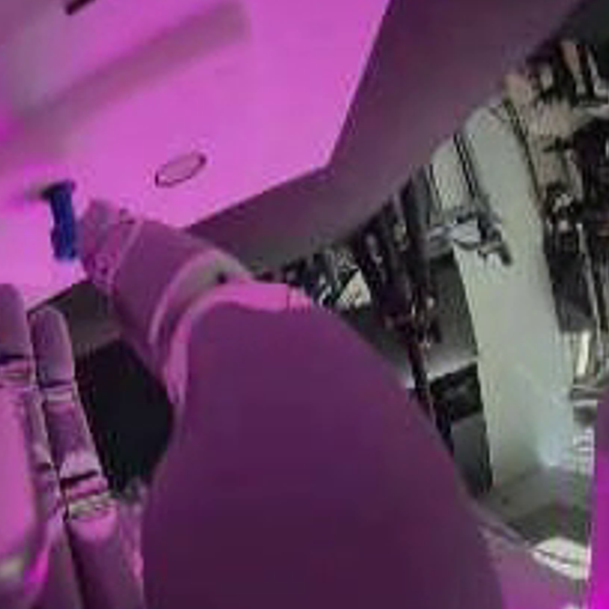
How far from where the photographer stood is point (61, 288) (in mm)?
233

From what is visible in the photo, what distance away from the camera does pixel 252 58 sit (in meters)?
0.121

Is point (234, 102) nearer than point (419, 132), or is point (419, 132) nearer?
point (234, 102)

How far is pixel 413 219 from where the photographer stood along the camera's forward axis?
0.671 meters

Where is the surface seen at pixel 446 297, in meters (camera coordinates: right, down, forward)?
(0.537, -0.035, 1.535)

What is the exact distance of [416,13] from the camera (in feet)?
0.468

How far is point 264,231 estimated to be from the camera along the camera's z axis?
1.242 ft

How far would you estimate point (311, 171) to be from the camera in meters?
0.273

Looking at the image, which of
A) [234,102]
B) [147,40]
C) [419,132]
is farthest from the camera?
[419,132]

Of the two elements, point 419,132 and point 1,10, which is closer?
point 1,10

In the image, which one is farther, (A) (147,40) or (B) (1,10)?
(A) (147,40)

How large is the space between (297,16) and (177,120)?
4.7cm

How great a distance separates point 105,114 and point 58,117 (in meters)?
0.013

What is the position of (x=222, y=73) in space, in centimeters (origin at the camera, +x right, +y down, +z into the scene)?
(-2.1, -5.7, 11.7)

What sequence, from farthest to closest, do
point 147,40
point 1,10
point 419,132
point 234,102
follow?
point 419,132 → point 234,102 → point 147,40 → point 1,10

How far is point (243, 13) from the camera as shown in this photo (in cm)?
10.3

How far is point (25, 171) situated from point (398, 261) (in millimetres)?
614

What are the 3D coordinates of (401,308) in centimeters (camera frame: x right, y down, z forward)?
(15.8, 0.3, 66.6)

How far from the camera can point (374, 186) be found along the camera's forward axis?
40.2cm

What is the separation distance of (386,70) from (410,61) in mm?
12

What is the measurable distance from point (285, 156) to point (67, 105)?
5.54 inches

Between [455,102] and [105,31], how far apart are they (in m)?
0.240

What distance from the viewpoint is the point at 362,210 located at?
50.2 cm
